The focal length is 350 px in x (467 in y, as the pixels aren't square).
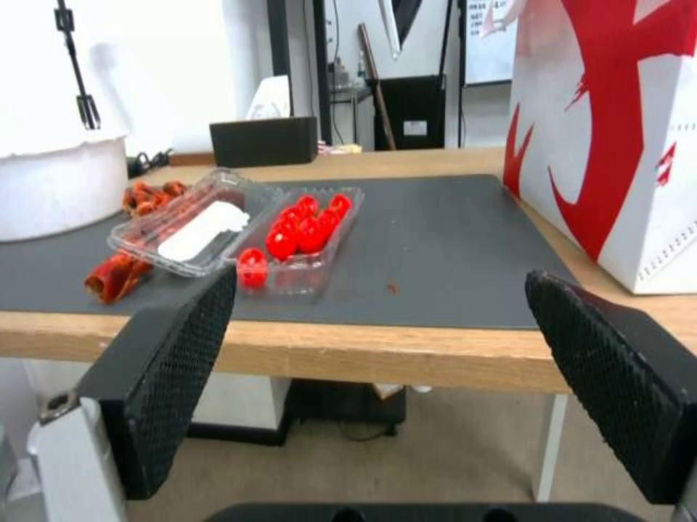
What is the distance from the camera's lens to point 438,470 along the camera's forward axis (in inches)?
42.25

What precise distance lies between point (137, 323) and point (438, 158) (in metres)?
0.714

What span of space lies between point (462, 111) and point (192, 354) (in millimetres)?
2827

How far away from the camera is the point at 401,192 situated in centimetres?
54.9

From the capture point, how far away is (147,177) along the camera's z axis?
2.649 ft

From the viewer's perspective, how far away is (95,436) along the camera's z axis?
62 mm

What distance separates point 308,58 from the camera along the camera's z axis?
3.803 ft

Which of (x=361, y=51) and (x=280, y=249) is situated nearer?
(x=280, y=249)

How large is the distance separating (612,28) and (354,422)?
1.126 m

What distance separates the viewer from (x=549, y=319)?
0.344ft

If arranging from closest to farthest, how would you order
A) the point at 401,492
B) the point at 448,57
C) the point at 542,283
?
the point at 542,283
the point at 401,492
the point at 448,57

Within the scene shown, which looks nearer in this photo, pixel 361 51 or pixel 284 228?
pixel 284 228

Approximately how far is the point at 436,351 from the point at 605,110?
20.9cm

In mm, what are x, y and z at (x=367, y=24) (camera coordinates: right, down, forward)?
(116, -1305, 2583)

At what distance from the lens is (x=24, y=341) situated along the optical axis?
0.305 m

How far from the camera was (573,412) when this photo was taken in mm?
1208

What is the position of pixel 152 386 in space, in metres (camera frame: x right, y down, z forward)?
(-0.041, 0.020, 0.073)

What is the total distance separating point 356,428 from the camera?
1218mm

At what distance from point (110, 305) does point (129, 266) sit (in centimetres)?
3.1

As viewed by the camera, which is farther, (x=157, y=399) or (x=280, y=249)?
(x=280, y=249)

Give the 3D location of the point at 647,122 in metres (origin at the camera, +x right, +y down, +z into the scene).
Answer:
(0.210, -0.074, 0.249)

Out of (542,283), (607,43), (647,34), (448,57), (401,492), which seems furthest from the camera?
(448,57)
